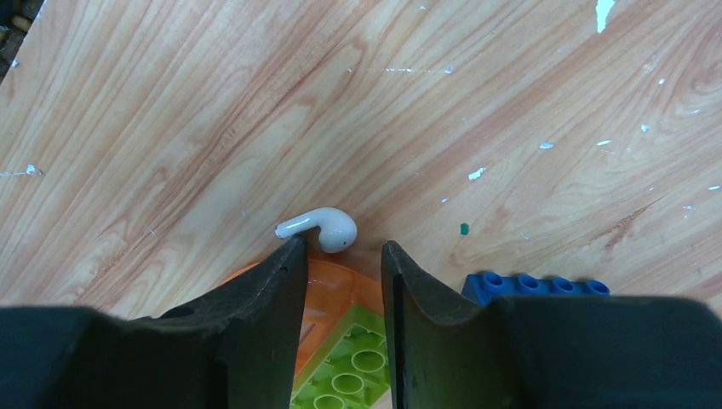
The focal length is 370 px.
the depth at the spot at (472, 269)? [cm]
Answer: 16.2 cm
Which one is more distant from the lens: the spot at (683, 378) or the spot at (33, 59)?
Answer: the spot at (33, 59)
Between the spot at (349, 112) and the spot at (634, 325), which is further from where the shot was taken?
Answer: the spot at (349, 112)
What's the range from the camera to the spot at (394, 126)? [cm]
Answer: 12.8 cm
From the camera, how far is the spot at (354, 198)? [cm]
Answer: 14.2 cm
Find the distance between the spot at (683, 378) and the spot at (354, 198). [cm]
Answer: 11.7 cm
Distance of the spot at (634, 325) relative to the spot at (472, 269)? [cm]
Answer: 13.3 cm
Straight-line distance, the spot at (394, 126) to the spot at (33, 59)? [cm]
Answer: 11.7 cm
